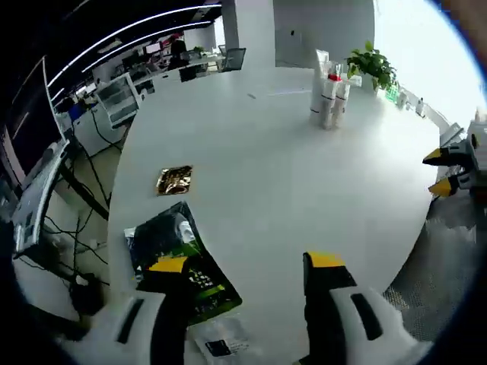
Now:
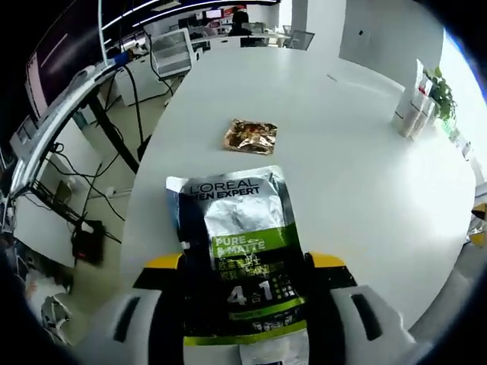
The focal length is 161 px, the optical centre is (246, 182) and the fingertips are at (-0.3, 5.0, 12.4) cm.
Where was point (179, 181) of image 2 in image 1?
[131, 230]
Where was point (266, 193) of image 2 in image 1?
[180, 221]
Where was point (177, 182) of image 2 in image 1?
[130, 231]
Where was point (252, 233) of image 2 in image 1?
[176, 249]
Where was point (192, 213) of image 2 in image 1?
[143, 249]
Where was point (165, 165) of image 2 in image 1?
[123, 217]
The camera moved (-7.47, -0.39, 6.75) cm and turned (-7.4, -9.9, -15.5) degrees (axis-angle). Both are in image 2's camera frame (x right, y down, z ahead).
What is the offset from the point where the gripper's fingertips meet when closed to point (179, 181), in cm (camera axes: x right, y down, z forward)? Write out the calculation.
In image 1: (131, 230)
Lens distortion: too large to triangulate
Depth ≈ 16.2 cm
Right of the camera ≈ -7.1 cm
Down from the camera ≈ -0.1 cm
Offset = (right, down, depth) - fingertips = (-7.1, -0.1, 16.2) - (-0.3, 5.0, 12.4) = (-6.8, -5.1, 3.8) cm
Between the fingers? no
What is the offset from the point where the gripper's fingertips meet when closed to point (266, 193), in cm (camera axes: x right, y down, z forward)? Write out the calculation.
In image 1: (180, 221)
Lens distortion: too large to triangulate
Depth ≈ 14.8 cm
Right of the camera = (x - centre x) · depth / focal length = (266 - 246) · 14.8 / 161 = 1.8 cm
Down from the camera = (y - centre y) · depth / focal length = (193 - 182) · 14.8 / 161 = 1.0 cm
Offset = (right, down, depth) - fingertips = (1.8, 1.0, 14.8) - (-0.3, 5.0, 12.4) = (2.1, -4.0, 2.4) cm
Between the fingers? no
